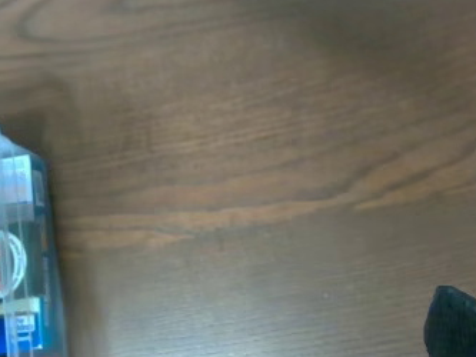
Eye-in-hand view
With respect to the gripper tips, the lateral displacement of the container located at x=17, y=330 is 0.152m to the left.
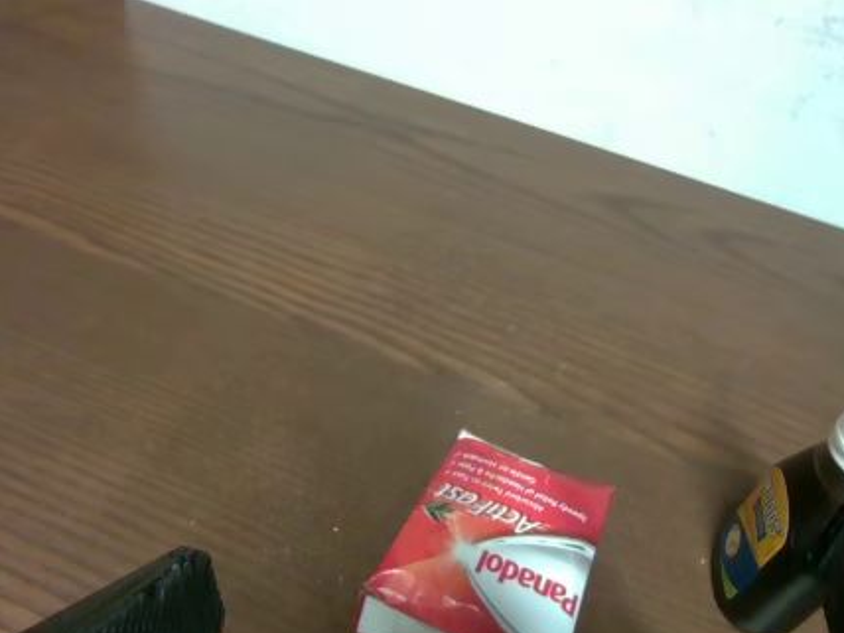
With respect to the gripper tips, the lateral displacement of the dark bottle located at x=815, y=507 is 0.108m to the right.
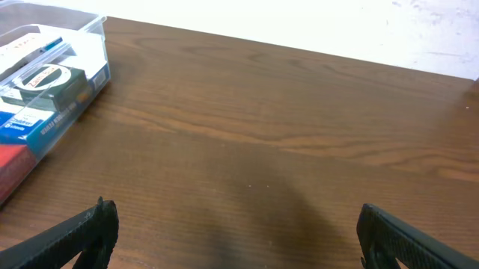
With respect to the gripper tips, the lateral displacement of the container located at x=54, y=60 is 0.250m to the left.
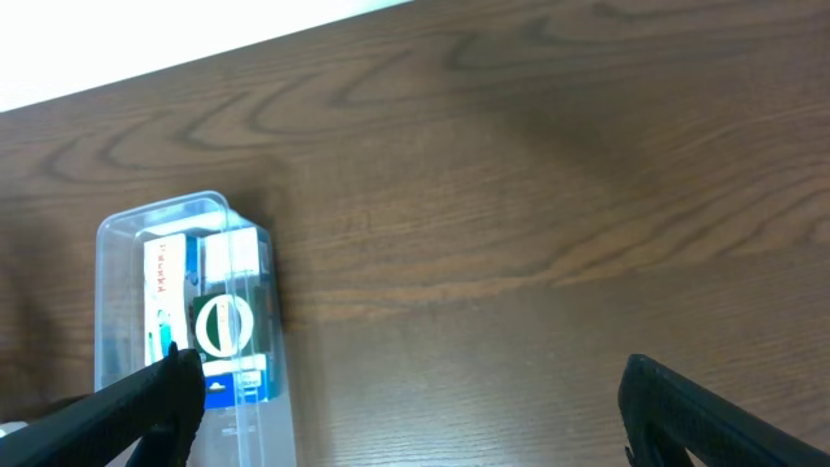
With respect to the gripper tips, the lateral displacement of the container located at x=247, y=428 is 0.152m to the left.
